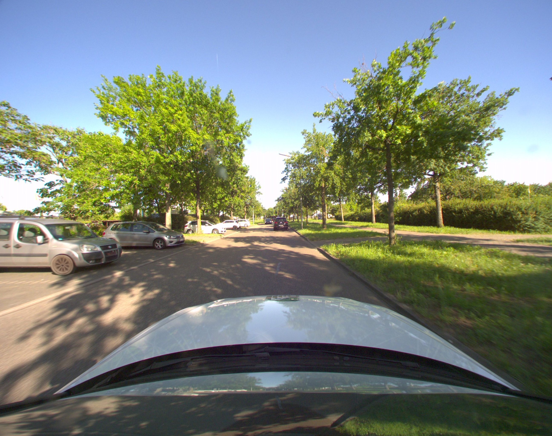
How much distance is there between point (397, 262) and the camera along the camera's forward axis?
5.46 meters

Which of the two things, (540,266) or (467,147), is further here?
(467,147)

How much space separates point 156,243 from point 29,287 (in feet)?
20.3

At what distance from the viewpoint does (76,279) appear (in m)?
5.84

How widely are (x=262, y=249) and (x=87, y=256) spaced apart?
6.30 metres

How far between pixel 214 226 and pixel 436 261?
19439 mm

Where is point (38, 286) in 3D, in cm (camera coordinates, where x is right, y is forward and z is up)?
(-618, 530, -178)

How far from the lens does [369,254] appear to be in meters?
6.55

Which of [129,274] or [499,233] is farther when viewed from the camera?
[499,233]

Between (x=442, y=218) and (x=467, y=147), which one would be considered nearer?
(x=467, y=147)

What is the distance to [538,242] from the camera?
7.80 m

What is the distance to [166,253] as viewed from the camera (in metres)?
10.2

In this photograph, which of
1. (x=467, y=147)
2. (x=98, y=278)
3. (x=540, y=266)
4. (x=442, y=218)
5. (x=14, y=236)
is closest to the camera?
(x=540, y=266)

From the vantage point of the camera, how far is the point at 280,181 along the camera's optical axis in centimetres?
2031

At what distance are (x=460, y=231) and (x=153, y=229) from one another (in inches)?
724

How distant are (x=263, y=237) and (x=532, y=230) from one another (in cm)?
1706

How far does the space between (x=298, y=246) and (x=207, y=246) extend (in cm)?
538

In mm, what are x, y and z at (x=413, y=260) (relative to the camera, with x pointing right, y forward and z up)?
(3797, 5859, -1215)

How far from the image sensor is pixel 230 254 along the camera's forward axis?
902 centimetres

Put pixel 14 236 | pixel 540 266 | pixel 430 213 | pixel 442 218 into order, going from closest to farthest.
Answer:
pixel 540 266 < pixel 14 236 < pixel 442 218 < pixel 430 213

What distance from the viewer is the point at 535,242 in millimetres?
7874

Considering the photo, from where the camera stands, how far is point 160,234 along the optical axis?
452 inches

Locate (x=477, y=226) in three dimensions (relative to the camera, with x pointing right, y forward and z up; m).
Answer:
(14.19, 14.84, -0.68)
